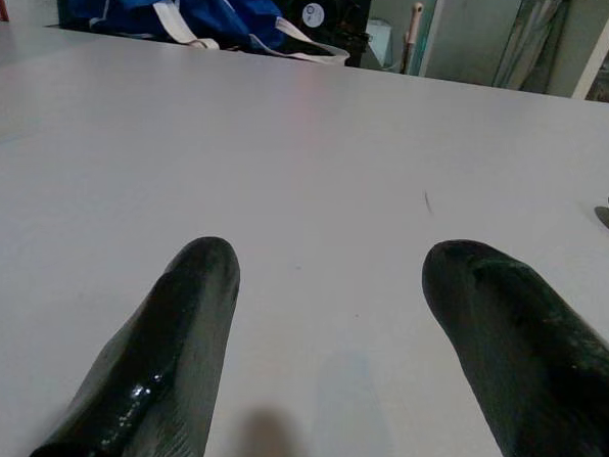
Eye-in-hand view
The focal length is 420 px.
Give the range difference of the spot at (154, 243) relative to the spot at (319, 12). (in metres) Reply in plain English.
Roughly -0.688 meters.

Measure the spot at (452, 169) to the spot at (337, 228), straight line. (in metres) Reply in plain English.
Straight line: 0.150 meters.

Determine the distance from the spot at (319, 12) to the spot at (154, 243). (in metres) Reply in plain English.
Best guess: 0.841 meters.

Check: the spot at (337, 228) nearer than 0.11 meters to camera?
no

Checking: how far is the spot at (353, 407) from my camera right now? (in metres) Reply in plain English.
About 0.141 meters.

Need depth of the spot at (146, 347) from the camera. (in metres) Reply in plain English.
Somewhere near 0.062 meters.

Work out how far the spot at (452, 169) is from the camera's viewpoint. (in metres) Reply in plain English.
The spot at (452, 169) sits about 0.336 meters away.

